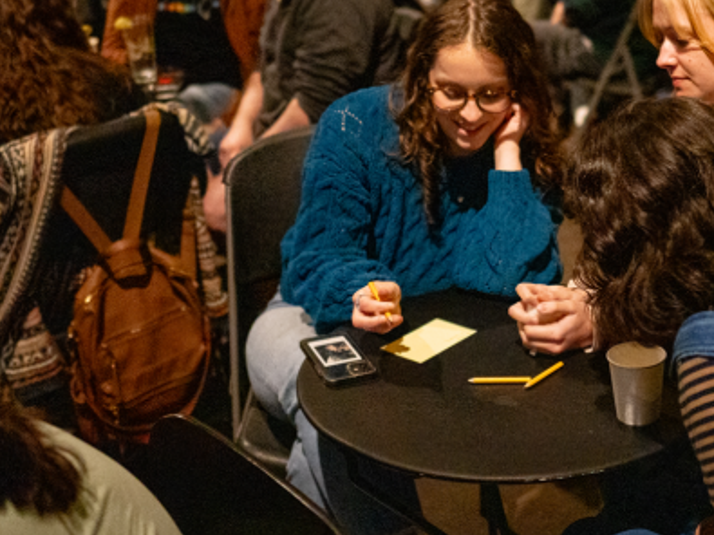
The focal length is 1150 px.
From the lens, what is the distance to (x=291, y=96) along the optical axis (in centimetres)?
314

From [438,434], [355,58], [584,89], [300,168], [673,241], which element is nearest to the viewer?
[673,241]

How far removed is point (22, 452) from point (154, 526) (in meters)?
0.18

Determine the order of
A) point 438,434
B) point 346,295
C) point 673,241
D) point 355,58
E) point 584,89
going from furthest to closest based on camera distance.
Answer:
point 584,89, point 355,58, point 346,295, point 438,434, point 673,241

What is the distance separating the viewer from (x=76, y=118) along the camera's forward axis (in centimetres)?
264

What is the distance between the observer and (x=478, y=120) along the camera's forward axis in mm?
2057

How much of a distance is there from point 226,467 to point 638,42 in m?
3.18

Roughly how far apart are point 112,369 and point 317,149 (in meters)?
0.69

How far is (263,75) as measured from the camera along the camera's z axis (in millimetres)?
3377

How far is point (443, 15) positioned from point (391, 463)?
874 mm

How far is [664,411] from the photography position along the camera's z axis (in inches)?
65.4

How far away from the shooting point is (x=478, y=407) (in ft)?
5.60

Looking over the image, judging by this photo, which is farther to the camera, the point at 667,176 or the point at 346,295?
the point at 346,295

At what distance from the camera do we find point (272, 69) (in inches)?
129

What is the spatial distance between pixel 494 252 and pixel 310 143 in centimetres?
59

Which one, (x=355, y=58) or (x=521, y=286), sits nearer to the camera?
(x=521, y=286)

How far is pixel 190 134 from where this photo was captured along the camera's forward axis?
2.67 meters

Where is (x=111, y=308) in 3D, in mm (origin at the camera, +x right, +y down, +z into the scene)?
(-511, 81, 2515)

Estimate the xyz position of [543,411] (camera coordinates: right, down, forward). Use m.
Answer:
(0.27, 0.21, 1.68)

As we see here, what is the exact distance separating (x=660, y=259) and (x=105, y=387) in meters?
1.45

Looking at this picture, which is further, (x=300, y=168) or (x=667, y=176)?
(x=300, y=168)

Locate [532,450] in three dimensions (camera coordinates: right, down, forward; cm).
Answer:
(24, 25, 158)

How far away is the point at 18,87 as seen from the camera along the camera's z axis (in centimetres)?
262
